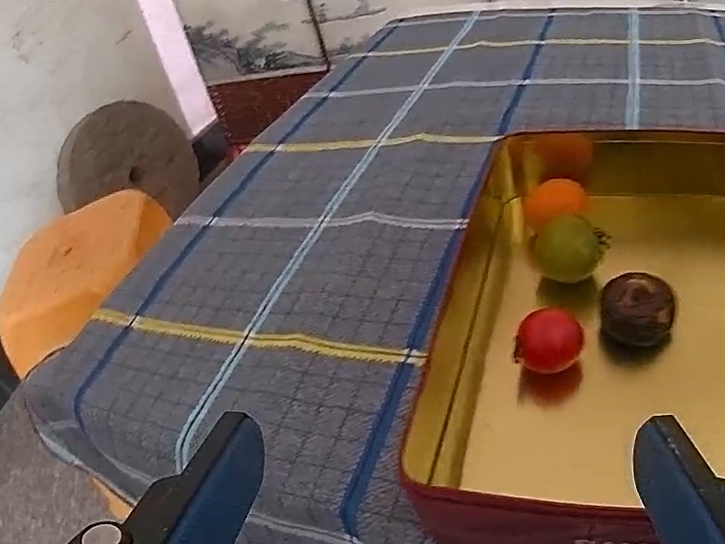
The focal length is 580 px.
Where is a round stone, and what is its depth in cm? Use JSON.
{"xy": [131, 170], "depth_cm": 144.7}
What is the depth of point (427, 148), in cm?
44.6
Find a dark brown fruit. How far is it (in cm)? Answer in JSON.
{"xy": [638, 308], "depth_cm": 25.7}
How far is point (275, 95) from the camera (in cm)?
163.6
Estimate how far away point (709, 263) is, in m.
0.299
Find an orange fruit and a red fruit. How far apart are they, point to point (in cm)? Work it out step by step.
Orange fruit: at (557, 200), depth ~ 31.7 cm
Red fruit: at (549, 341), depth ~ 24.9 cm
Offset across the image ~ 7.1 cm
Depth offset = 31.7 - 24.9 = 6.8 cm
Total distance = sqrt(offset across the image**2 + depth offset**2) = sqrt(7.1**2 + 6.8**2) = 9.8 cm
